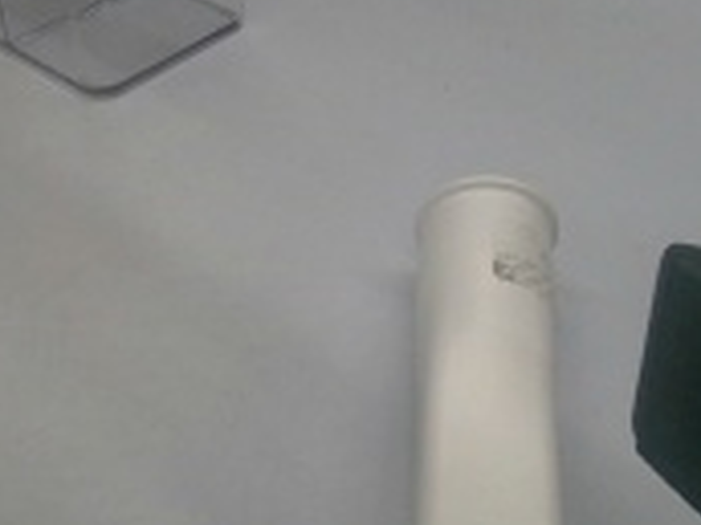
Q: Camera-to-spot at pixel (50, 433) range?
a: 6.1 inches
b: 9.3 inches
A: a: 6.1 inches
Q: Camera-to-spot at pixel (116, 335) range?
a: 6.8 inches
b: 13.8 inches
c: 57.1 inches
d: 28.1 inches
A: a: 6.8 inches
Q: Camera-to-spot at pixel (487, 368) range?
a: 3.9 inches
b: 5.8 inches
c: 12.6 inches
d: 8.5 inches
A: b: 5.8 inches
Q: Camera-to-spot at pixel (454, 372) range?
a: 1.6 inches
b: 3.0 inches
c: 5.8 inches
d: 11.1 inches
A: c: 5.8 inches
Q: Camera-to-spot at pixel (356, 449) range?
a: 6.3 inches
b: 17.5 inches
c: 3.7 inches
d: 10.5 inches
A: a: 6.3 inches
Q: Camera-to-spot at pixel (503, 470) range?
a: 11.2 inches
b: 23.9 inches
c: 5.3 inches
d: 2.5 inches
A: c: 5.3 inches
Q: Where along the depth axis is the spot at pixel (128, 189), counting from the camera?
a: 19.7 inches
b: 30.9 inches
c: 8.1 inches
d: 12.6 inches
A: c: 8.1 inches
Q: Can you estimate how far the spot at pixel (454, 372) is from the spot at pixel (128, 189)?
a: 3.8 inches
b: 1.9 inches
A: a: 3.8 inches
